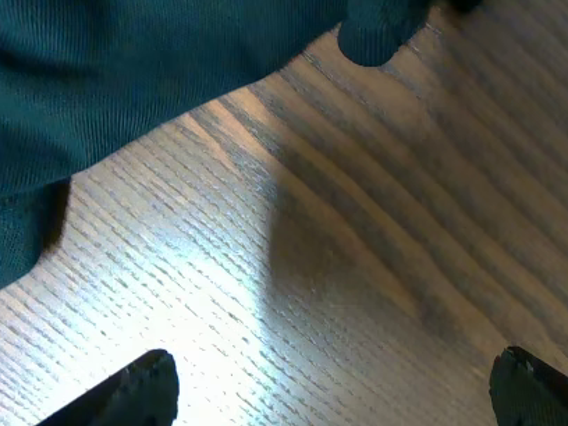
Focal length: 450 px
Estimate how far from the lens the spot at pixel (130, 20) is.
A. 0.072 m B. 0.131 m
B
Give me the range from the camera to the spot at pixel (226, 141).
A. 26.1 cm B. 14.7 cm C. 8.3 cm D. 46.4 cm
B
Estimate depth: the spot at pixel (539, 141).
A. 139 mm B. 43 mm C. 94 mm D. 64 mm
A
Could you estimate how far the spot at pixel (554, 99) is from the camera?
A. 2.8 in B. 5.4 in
B
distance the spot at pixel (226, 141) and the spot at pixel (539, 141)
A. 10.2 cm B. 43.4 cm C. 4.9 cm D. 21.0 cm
A
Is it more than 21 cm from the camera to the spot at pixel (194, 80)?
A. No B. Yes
A
